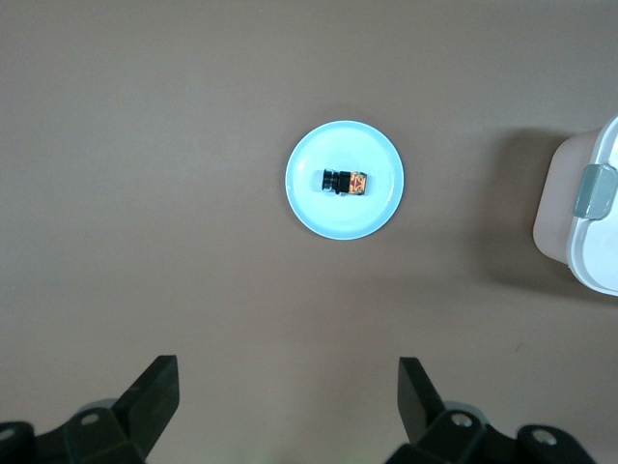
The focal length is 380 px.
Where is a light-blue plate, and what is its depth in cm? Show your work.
Pixel: (372, 207)
Opposite edges: (285, 180), (404, 180)
Size in the image = 404 − 285 = 119 px
Real size ≈ 18.7 cm
Distance = focal length × real size / size in the image = 380 × 18.7 / 119 = 59.7 cm
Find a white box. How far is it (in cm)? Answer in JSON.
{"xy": [580, 242], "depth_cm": 45.5}
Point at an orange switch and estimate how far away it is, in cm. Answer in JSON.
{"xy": [347, 181], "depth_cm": 57.2}
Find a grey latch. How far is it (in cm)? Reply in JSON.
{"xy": [594, 188], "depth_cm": 44.1}
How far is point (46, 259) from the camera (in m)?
0.640
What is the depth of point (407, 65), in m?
0.577
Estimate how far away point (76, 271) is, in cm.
64.1
